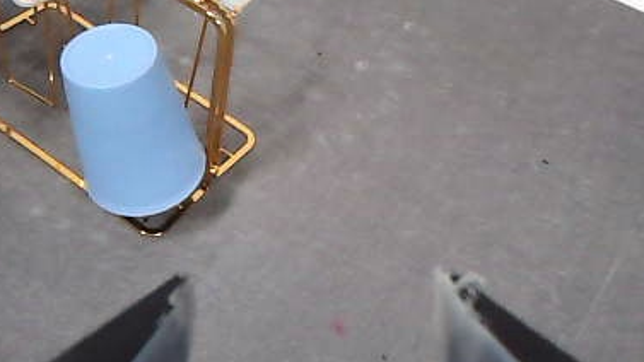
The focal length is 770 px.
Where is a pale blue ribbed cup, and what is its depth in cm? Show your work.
Location: (142, 156)
Edge pixels: (109, 25), (157, 214)
Size in the image = √((157 - 109)² + (214 - 25)²) = 195 px
Real size ≈ 12.3 cm
Depth = focal length · real size / size in the image = 770 · 12.3 / 195 = 48.6 cm
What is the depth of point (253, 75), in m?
0.66
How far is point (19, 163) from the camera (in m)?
0.55
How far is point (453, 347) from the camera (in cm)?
12.0
